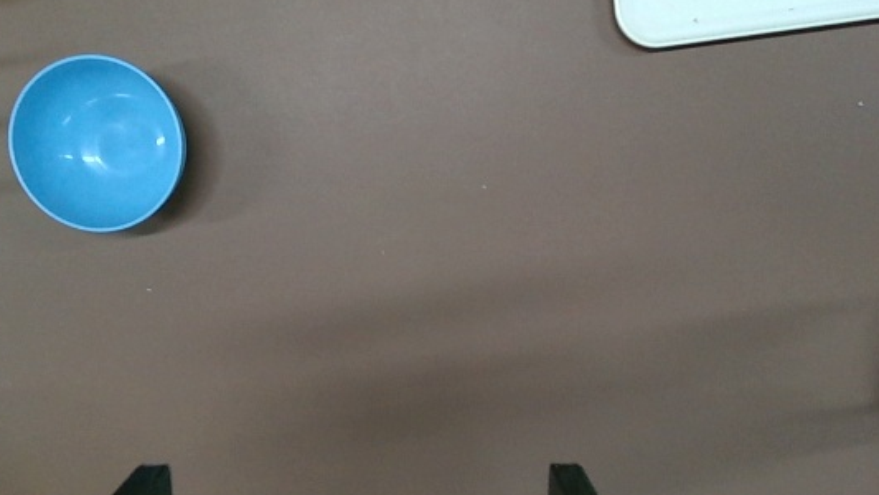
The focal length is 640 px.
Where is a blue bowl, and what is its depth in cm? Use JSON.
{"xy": [94, 129], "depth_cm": 52.0}
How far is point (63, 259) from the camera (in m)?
0.553
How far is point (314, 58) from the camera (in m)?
0.528
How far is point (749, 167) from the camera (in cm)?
53.4
